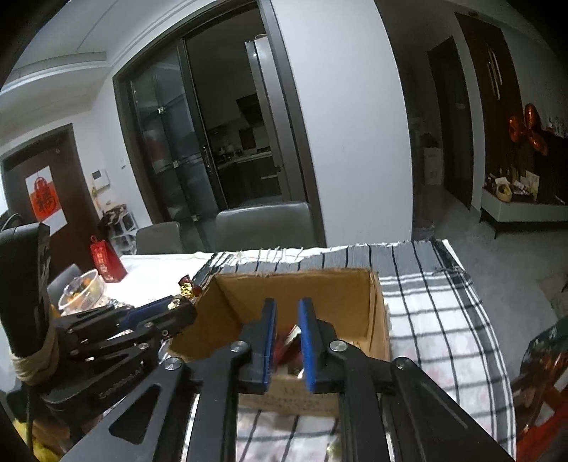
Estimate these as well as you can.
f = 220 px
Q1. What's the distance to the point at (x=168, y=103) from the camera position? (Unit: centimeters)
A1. Close to 127.0 cm.

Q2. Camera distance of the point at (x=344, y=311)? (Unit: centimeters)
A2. Roughly 29.9 cm.

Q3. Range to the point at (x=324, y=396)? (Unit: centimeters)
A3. Around 16.7 cm.

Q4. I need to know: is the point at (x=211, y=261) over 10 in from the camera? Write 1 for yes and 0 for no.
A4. 1

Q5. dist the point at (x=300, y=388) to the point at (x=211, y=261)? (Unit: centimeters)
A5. About 58.2 cm.

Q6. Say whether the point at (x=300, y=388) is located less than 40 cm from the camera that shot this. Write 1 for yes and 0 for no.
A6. 1

